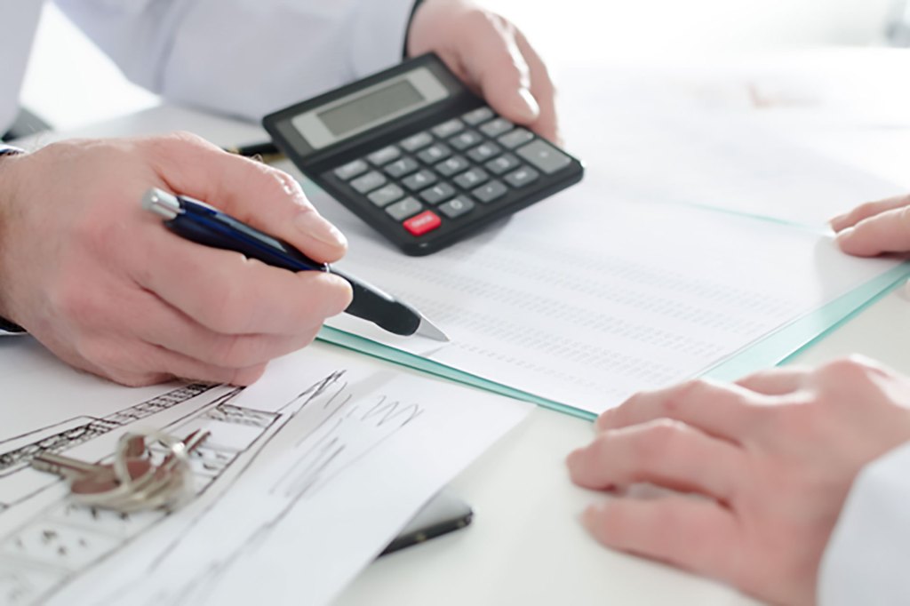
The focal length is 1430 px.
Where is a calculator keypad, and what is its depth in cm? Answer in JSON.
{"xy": [451, 171], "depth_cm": 72.6}
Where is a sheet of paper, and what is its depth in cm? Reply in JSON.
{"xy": [605, 294], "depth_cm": 64.1}
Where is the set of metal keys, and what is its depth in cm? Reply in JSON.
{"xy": [130, 474], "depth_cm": 50.2}
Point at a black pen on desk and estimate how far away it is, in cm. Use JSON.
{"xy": [281, 256], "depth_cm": 56.0}
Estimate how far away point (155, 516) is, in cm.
49.7
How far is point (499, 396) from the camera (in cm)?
56.8
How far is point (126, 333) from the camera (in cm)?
57.1
